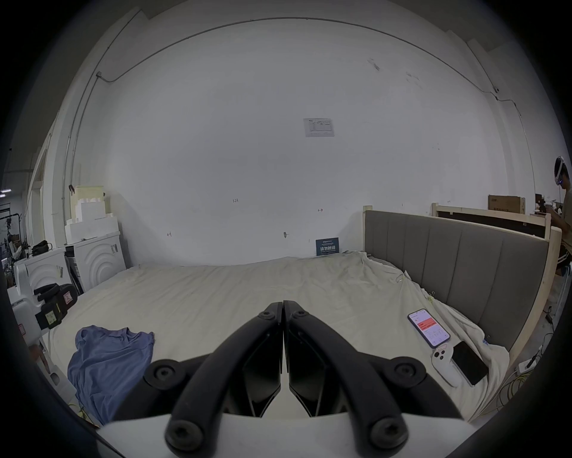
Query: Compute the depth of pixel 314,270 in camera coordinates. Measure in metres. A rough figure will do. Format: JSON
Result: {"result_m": 0.93}
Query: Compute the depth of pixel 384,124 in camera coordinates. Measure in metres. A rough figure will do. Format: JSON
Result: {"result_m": 1.10}
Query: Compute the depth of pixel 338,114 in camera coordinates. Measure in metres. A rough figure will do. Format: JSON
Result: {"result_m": 1.10}
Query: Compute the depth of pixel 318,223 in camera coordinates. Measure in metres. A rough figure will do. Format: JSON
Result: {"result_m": 1.22}
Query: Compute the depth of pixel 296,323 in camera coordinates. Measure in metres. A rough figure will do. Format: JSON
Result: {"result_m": 0.08}
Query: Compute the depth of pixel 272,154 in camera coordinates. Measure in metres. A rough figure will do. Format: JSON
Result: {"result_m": 1.14}
